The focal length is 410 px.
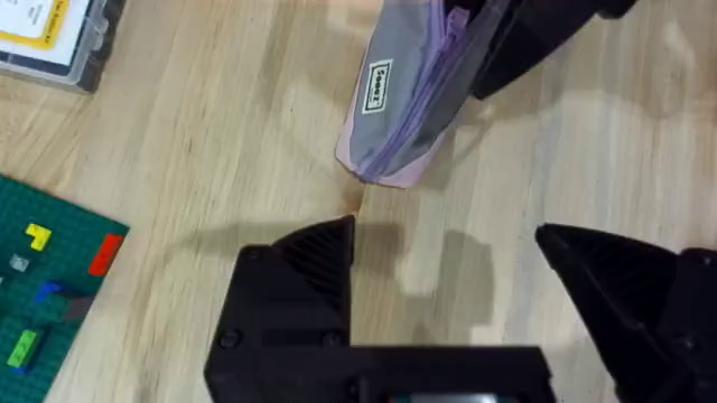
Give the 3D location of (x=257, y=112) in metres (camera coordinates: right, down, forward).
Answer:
(-0.082, -0.078, 0.341)

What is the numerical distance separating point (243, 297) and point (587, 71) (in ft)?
1.25

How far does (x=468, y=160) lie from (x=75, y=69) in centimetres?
31.6

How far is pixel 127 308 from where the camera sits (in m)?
0.31

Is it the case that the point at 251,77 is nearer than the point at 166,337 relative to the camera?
No

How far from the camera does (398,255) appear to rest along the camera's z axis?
13.25 inches

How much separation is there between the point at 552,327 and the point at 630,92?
0.746ft

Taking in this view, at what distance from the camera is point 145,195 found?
0.33 metres

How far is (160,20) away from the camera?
0.34 metres

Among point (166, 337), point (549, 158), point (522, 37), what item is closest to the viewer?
point (522, 37)

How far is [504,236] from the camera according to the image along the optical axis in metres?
0.35

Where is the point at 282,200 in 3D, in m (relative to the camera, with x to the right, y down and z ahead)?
(-0.059, -0.004, 0.334)

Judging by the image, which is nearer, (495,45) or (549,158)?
(495,45)

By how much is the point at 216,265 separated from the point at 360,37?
229 millimetres

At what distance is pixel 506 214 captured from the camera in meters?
0.35

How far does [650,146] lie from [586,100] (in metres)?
0.07

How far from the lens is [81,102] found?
1.080 ft

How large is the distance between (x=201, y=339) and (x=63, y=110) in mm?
214

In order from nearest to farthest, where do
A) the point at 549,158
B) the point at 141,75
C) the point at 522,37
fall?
the point at 522,37, the point at 141,75, the point at 549,158

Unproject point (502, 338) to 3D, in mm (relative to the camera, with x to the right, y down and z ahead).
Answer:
(121, 109, 335)

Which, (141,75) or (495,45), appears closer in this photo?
(495,45)

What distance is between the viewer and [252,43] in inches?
13.72

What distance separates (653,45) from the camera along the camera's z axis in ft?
1.26
